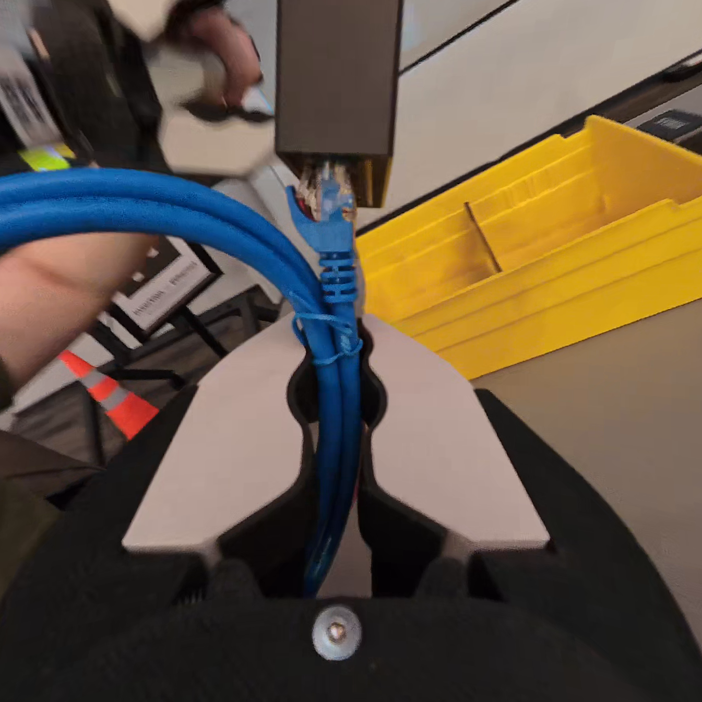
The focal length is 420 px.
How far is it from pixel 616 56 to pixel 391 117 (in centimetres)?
311.0

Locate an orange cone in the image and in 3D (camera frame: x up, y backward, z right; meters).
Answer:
(108, 391), at (-0.170, -1.746, -1.019)

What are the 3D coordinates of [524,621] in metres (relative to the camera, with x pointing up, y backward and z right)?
(-0.033, -0.052, 0.021)

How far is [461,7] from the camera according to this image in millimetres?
2259

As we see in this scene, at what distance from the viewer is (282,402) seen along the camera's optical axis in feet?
0.298

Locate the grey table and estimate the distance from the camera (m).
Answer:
(656,462), 0.264 m

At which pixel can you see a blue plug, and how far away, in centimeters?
[333, 218], 9.1 centimeters

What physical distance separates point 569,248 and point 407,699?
1.014 feet

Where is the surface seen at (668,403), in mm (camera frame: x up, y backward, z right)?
(-35, -285, 210)

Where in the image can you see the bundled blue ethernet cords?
(60, 202)

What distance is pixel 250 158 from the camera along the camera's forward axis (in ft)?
0.621

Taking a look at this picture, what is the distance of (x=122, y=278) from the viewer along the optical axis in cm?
42.3

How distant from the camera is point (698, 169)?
0.942 feet

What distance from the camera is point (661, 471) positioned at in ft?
0.849

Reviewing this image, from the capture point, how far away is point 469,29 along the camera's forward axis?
2292mm

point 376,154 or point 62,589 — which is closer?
point 62,589

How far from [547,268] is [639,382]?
104 millimetres

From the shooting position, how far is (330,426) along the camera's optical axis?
0.347 ft

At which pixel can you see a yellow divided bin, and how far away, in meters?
[574,272], 0.309 meters

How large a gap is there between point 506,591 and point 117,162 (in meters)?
0.250

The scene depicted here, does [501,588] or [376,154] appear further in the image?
[376,154]

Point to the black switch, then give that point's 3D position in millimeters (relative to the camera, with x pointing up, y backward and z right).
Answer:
(342, 1), at (65, -76, -2)
